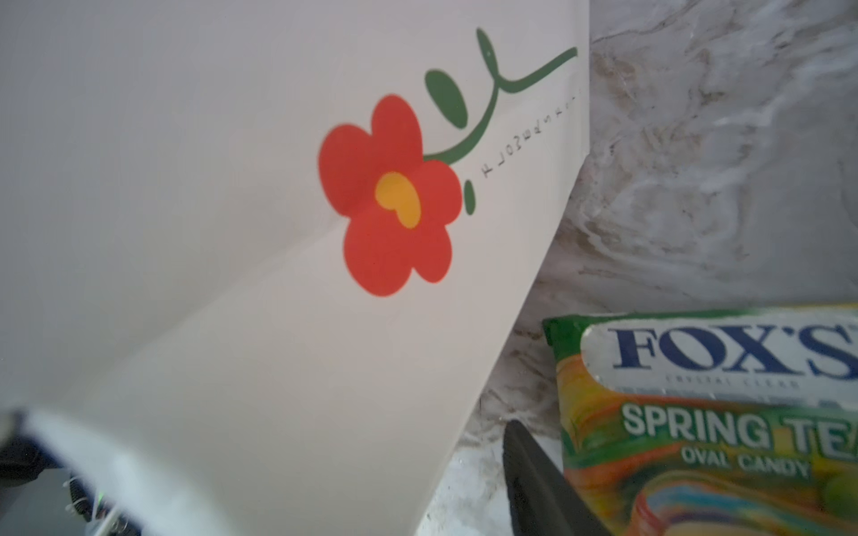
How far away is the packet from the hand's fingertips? Estimated at 11.5 cm.
